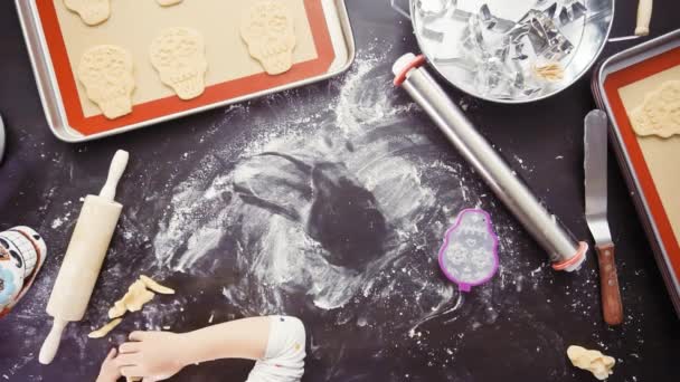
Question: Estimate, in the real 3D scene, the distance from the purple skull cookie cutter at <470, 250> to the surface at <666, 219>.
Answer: 11.8 inches

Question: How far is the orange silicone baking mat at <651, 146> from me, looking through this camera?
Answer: 44.8 inches

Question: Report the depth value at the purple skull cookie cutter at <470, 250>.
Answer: 44.8 inches

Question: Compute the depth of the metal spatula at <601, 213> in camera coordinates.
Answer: 44.9 inches

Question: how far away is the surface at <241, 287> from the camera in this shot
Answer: 44.9 inches

